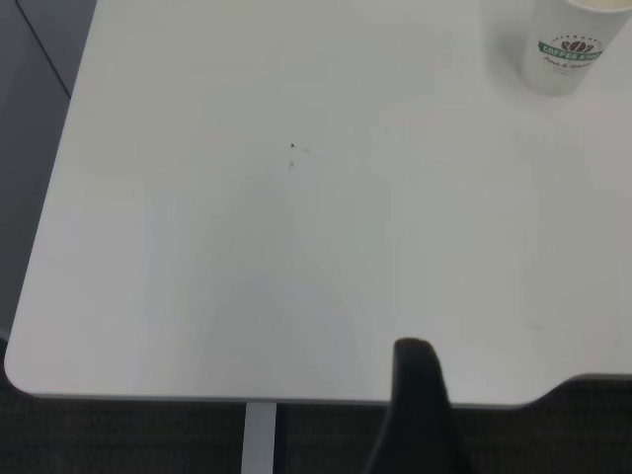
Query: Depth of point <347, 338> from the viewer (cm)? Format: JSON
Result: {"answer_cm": 48.9}
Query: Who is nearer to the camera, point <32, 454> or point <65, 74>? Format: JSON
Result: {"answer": "point <65, 74>"}
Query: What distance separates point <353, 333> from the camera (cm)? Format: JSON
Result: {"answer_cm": 49.1}
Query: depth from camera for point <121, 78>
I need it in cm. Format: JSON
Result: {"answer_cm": 61.6}
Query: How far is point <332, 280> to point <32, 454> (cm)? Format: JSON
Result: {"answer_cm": 94.9}
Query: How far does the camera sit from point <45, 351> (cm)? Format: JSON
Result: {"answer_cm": 48.8}
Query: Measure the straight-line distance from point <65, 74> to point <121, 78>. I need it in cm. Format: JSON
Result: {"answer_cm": 45.3}
